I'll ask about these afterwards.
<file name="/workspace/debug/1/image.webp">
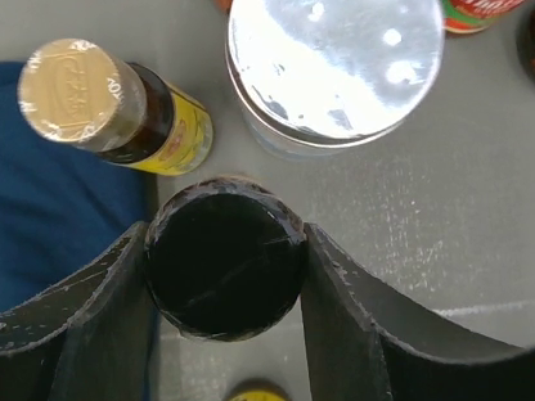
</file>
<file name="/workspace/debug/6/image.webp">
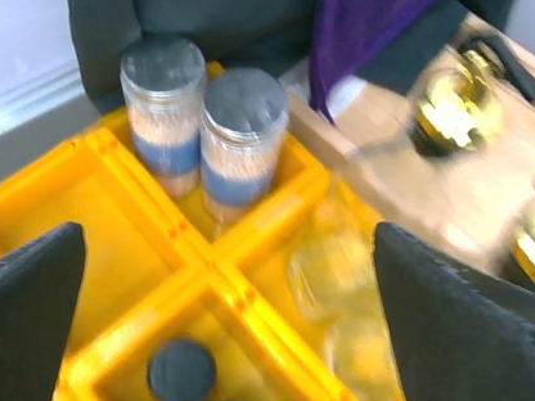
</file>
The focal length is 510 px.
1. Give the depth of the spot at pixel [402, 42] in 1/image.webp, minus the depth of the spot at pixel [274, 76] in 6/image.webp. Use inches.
-12.6 inches
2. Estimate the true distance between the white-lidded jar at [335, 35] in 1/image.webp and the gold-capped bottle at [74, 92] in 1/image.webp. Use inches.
~2.7 inches
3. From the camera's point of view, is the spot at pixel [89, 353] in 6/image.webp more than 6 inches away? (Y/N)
Y
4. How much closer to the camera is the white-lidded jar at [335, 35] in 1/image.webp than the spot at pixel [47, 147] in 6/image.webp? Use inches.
13.2 inches
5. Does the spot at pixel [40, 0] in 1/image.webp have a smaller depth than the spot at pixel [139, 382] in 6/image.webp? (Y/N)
Y
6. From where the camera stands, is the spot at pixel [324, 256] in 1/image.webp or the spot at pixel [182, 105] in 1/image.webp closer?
the spot at pixel [324, 256] in 1/image.webp
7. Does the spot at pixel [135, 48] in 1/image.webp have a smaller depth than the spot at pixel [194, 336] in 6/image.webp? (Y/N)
Y
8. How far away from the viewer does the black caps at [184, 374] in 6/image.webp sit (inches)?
~11.6 inches
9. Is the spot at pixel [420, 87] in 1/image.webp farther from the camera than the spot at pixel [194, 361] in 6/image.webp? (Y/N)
N
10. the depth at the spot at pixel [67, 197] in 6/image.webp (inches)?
~17.3 inches
